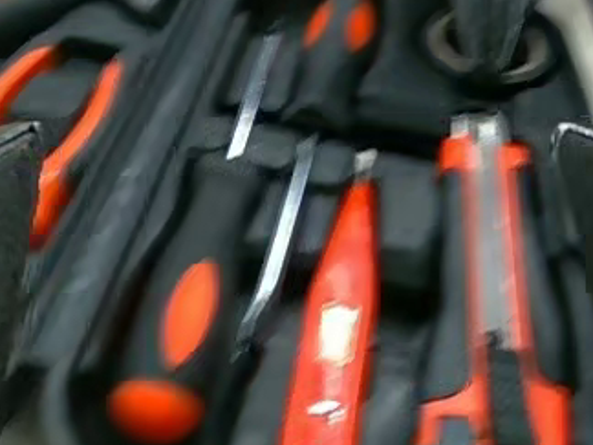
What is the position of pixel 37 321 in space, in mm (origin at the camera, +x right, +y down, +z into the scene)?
(-67, 25, 182)

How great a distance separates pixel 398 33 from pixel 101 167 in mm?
140

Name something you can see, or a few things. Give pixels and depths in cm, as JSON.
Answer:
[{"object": "black-and-orange screwdriver", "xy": [180, 314], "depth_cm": 18.6}, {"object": "orange tester pen", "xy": [332, 352], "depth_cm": 19.2}, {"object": "orange utility knife", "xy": [491, 314], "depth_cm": 20.0}]

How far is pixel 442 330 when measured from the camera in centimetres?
20.0

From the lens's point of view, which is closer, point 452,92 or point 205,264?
point 205,264

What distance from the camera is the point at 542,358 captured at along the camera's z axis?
19.3 cm

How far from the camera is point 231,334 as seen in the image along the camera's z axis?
0.637ft

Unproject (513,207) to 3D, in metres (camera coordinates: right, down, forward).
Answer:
(0.068, -0.005, 0.229)

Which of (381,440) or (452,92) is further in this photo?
(452,92)

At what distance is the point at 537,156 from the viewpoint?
251 millimetres

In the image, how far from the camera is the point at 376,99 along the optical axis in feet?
0.863

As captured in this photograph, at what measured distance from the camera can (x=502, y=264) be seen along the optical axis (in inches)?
8.34

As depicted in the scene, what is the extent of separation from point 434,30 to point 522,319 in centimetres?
14.2

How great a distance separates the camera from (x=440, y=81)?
27.7 centimetres

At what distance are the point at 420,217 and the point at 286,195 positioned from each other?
0.137 ft

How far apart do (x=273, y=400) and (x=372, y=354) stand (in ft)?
0.101

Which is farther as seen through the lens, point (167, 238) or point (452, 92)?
point (452, 92)

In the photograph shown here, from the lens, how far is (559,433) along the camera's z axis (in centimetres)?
17.7
